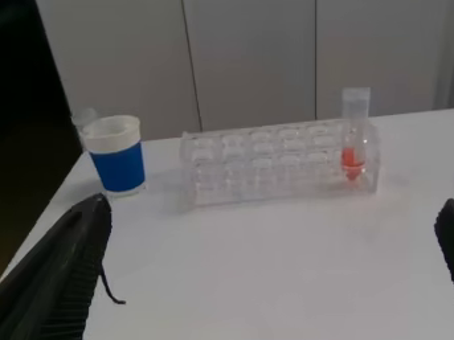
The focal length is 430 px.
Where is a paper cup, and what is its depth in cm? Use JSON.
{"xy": [110, 135], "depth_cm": 53.1}
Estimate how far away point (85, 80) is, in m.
1.256
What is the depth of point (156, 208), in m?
0.551
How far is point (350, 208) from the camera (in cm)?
50.4
